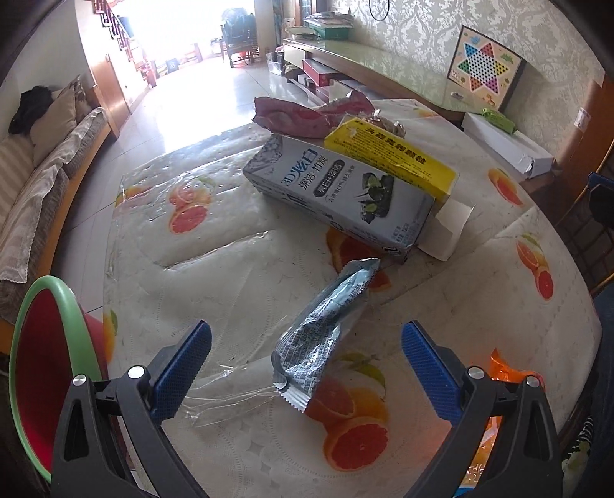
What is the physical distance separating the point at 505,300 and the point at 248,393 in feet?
0.714

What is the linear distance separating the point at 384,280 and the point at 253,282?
0.316 feet

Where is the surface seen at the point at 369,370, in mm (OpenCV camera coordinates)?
(40, 72, 135)

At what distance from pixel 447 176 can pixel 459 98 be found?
2.210 feet

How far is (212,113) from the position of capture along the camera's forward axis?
4.233 feet

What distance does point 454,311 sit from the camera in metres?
0.151

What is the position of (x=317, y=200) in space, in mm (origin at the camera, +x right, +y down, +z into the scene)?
(7, -41, 162)

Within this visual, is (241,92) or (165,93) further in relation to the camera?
(165,93)

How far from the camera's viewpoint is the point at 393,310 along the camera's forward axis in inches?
6.10

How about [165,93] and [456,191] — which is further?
[165,93]

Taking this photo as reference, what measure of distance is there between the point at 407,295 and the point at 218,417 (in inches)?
6.15

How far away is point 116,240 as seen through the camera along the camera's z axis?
7.65 inches

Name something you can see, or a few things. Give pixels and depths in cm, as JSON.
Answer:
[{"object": "yellow medicine box", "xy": [392, 157], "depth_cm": 16.1}, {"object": "silver snack wrapper", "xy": [322, 330], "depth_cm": 12.5}, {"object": "crumpled maroon bag", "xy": [303, 115], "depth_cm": 23.5}, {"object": "fruit-print tablecloth", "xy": [230, 238], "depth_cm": 19.0}, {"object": "grey toothpaste box", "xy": [338, 195], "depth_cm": 15.9}]

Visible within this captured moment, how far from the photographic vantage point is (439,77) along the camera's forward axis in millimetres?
637

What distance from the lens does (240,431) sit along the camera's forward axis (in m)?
0.115

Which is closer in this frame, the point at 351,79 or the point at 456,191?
the point at 456,191

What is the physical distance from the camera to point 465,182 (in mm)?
223

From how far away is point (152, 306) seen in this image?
159 millimetres
